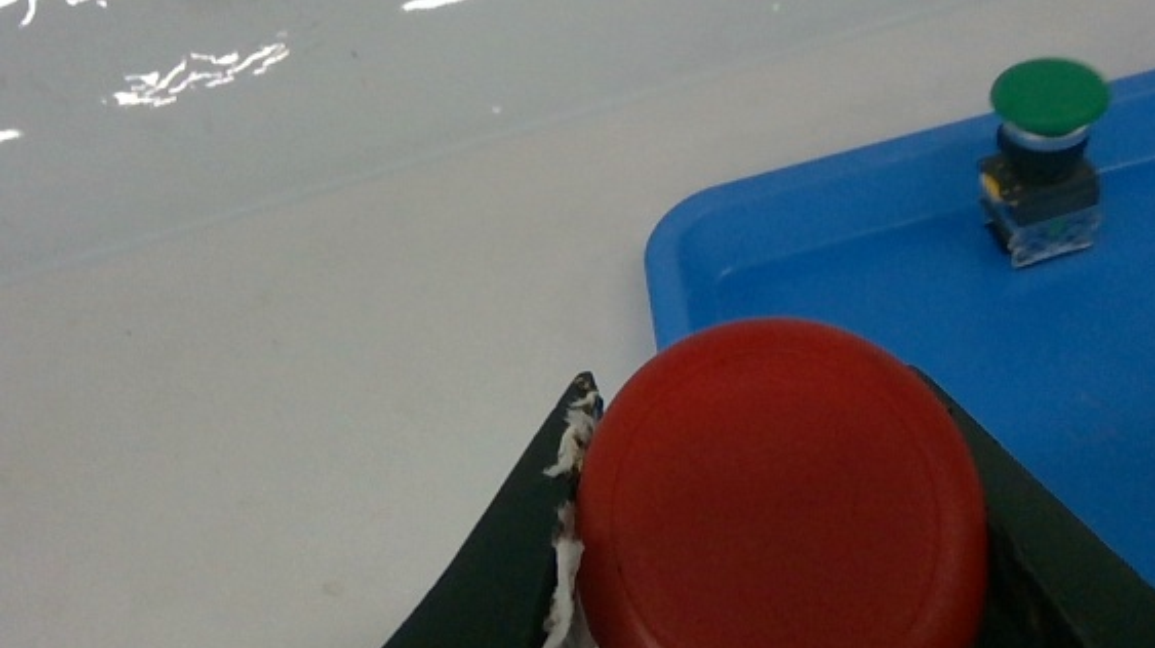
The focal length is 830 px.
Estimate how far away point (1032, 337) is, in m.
0.301
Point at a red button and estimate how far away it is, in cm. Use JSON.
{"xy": [782, 503], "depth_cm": 7.2}
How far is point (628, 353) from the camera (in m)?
0.341
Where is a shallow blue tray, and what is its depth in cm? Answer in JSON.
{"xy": [1137, 368], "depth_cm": 28.5}
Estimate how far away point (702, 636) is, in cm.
6.6
